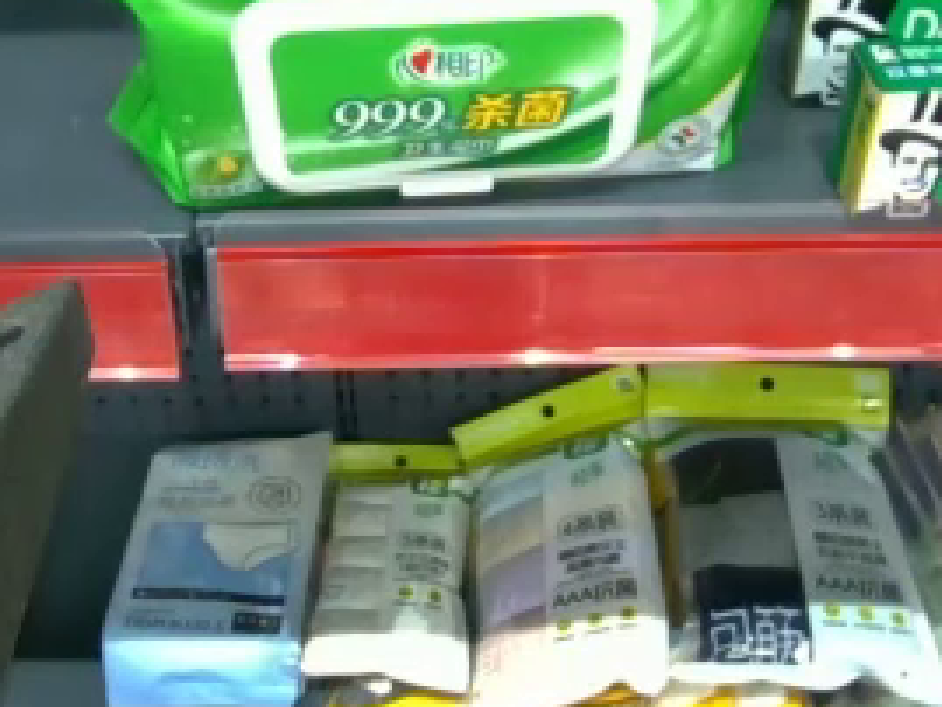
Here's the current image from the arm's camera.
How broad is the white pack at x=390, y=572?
9.0 cm wide.
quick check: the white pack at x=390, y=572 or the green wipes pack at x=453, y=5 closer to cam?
That's the green wipes pack.
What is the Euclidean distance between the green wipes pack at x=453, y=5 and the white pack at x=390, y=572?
The distance is about 47.9 cm.
